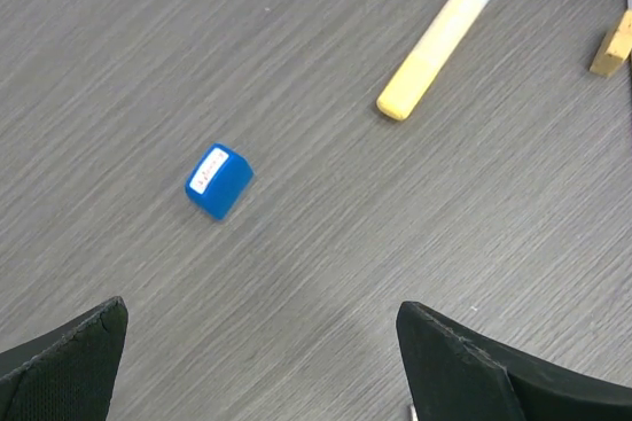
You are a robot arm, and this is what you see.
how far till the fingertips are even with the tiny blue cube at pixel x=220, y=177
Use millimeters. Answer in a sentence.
Along where the gripper points, the separation between its tips and the tiny blue cube at pixel x=220, y=177 is 131mm.
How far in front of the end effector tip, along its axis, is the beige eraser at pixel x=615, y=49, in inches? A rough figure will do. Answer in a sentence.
The gripper's remaining advance to be level with the beige eraser at pixel x=615, y=49 is 8in.
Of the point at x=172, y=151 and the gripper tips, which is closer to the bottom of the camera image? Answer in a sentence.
The gripper tips are closer to the bottom edge than the point at x=172, y=151.
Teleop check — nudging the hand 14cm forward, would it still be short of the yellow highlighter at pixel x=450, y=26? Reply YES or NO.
YES
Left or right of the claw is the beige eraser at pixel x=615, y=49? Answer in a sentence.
With respect to the fingers, the beige eraser at pixel x=615, y=49 is located on the right.
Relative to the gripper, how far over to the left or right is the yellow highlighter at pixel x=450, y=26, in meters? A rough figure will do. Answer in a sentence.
The left-right offset of the yellow highlighter at pixel x=450, y=26 with respect to the end effector is 0.12m right.
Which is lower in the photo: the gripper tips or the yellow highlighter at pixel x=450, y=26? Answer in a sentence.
The gripper tips are lower in the photo.
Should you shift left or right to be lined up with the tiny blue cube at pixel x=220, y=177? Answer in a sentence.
Measured against the claw, the tiny blue cube at pixel x=220, y=177 lies left.
